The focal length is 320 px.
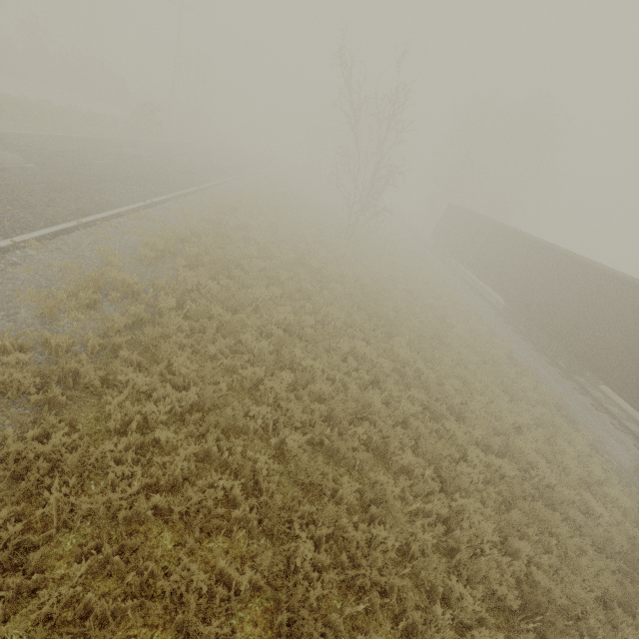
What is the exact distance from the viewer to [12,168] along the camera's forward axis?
36.6 ft

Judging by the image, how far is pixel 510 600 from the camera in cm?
508

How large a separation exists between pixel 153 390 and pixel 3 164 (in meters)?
11.5

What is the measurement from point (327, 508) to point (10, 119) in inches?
951

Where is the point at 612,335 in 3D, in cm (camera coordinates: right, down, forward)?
(1188, 67, 1295)

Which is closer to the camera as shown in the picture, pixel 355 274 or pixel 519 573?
pixel 519 573

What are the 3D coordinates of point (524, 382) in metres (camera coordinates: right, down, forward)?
(8.44, 2.61, 13.14)

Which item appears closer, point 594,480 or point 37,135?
point 594,480

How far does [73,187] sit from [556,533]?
17.8 meters

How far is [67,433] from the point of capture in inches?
196

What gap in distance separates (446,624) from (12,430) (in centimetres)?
664

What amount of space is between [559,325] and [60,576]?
1883 centimetres

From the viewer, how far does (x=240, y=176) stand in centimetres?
2845

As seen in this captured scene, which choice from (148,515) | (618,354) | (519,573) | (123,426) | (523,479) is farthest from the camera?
(618,354)

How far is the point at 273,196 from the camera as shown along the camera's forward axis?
26594 millimetres

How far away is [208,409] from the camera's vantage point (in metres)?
6.45

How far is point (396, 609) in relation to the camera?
15.1ft

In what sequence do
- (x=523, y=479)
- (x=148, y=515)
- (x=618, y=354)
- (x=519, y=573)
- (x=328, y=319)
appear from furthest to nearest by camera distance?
(x=618, y=354), (x=328, y=319), (x=523, y=479), (x=519, y=573), (x=148, y=515)

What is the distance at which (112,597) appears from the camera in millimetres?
3609

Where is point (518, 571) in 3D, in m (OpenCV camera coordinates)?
(3.62, 4.58, 5.80)

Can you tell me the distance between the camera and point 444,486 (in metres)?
6.93

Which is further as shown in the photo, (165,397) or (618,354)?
(618,354)
